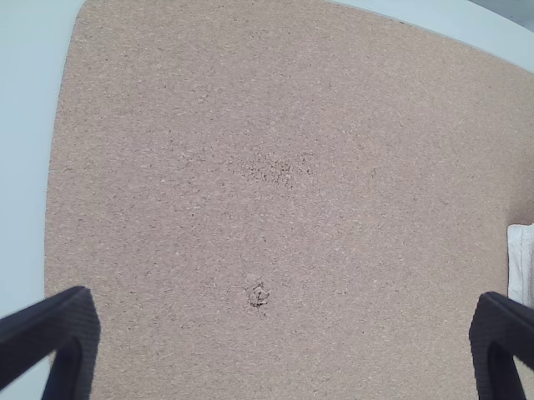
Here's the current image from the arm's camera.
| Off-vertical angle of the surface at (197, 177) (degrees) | 90 |
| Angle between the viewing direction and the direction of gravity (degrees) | 18 |
